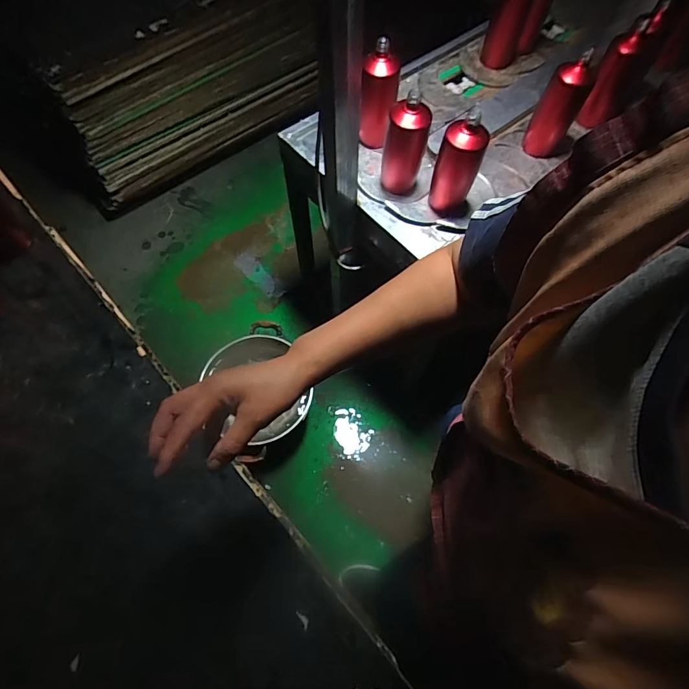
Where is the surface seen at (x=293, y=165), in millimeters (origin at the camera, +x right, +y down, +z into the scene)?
(-114, -402, 947)

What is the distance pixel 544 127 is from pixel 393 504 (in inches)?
41.66

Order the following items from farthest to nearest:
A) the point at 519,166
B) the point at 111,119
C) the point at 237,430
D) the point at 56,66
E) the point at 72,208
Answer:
the point at 72,208 > the point at 111,119 > the point at 56,66 > the point at 519,166 > the point at 237,430

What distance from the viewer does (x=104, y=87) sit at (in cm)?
132.9

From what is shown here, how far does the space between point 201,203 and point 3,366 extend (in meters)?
1.31

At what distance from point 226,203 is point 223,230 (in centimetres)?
14.3

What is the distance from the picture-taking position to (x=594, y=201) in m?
0.24

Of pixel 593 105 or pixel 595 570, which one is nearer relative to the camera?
pixel 595 570

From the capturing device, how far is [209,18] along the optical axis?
1.43m

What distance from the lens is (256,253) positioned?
1656 mm

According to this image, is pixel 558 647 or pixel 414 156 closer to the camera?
pixel 558 647

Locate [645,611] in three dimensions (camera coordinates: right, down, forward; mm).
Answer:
(122, 108, 170)

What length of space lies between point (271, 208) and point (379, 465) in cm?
123.8

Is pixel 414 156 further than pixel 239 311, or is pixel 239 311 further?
pixel 239 311

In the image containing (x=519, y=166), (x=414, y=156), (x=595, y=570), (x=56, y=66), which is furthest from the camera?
(x=56, y=66)

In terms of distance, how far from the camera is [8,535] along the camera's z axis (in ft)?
1.70

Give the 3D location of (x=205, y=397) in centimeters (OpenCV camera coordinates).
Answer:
(-11.8, 4.5, 35.7)

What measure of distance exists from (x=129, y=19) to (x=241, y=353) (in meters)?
1.07

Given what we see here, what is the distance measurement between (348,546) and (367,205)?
3.017 feet

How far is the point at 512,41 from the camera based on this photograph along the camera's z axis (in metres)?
1.08

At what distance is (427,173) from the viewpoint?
36.17 inches

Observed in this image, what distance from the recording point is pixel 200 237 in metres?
1.73

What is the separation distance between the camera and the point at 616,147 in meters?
0.23
